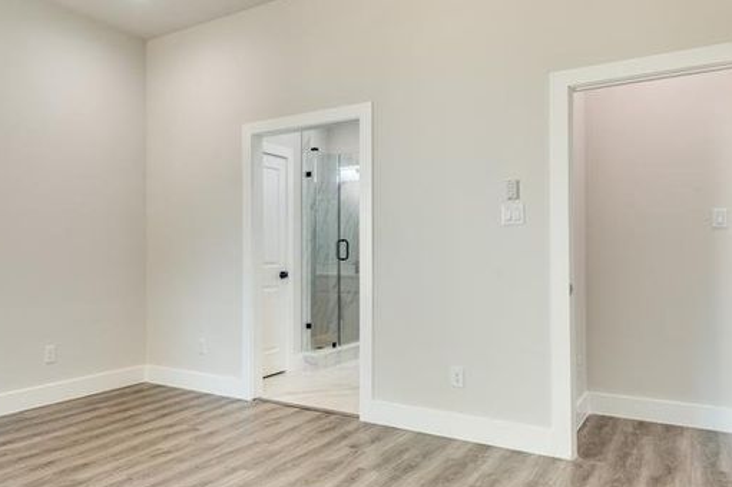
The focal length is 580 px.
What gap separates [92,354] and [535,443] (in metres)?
3.27

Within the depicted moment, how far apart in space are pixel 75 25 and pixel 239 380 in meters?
3.08

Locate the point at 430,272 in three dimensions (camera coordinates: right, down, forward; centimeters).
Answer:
(38, 18, 368)

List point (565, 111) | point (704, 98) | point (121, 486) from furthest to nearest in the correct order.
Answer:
point (704, 98)
point (565, 111)
point (121, 486)

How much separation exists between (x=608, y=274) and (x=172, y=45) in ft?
12.7

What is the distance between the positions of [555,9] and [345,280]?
11.7ft

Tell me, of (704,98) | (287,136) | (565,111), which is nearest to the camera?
(565,111)

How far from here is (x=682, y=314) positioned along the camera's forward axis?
13.6ft

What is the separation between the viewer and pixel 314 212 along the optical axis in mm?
5952

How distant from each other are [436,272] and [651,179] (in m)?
1.72

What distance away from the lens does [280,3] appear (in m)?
4.28

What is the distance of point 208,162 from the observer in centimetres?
460

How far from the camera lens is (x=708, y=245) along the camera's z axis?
4.11 metres

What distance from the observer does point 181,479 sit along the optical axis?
279 centimetres

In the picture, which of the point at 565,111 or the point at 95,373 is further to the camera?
the point at 95,373

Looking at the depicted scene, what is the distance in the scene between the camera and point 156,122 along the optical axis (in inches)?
191

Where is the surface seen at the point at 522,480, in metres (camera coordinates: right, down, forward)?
(0.74, 1.17, 2.98)

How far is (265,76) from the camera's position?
4.34 m

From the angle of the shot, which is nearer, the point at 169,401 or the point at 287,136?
the point at 169,401

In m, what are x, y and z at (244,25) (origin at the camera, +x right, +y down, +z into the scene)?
(-0.97, -1.72, 4.44)

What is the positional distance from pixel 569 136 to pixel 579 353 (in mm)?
1508

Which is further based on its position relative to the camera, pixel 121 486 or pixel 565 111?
pixel 565 111

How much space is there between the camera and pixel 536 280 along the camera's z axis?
3371 millimetres
